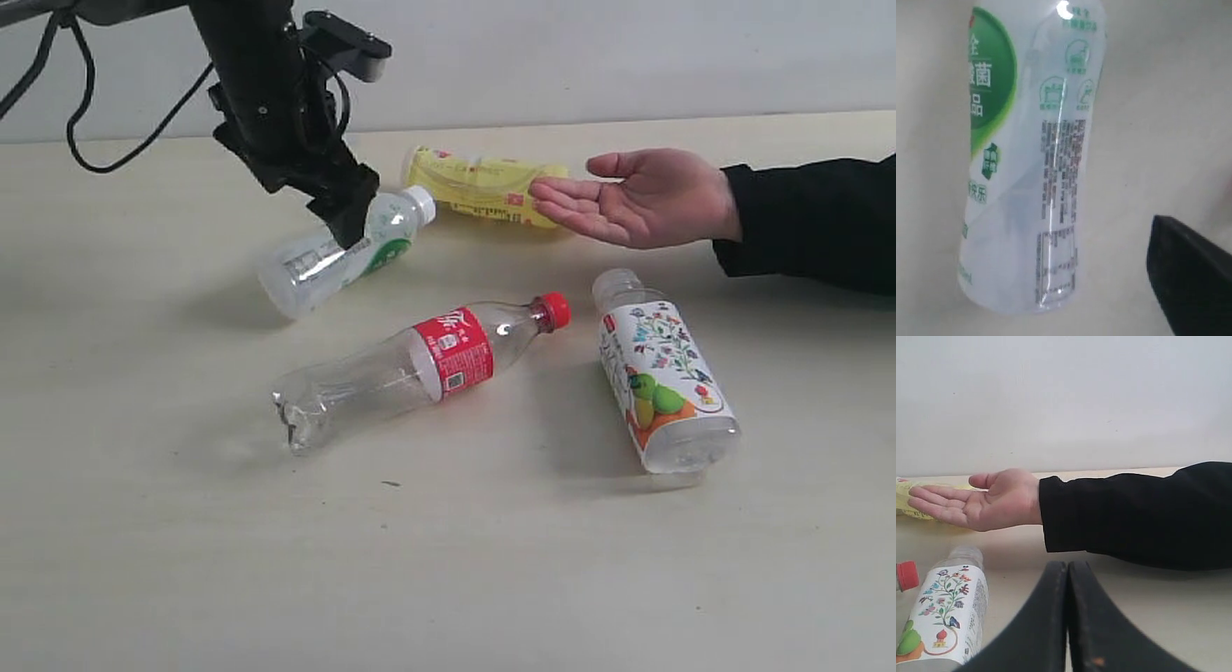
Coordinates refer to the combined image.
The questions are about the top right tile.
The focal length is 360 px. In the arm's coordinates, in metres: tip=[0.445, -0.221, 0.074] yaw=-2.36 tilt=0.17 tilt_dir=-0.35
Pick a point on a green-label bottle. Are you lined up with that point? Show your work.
Green-label bottle: pixel (1029, 153)
Going straight down, the gripper lands at: (1030, 205)
Gap right in the image ≈ -0.001 m
Gap up in the image ≈ 0.022 m
Image right, in the arm's axes = (cos(yaw), sin(yaw)) = (cos(-2.36), sin(-2.36)) = (-0.710, -0.704)
Image up, in the arm's axes = (-sin(yaw), cos(yaw)) = (0.704, -0.710)
Move = gap right × image right + gap up × image up = -0.001 × (-0.710, -0.704) + 0.022 × (0.704, -0.710) = (0.016, -0.015) m
Goal = tip + move = (0.445, -0.221) + (0.016, -0.015) = (0.461, -0.236) m
Length of the move = √(0.016² + (-0.015)²) = 0.022 m
Lined up (within 0.02 m)? 0.022 ≥ 0.02, so no
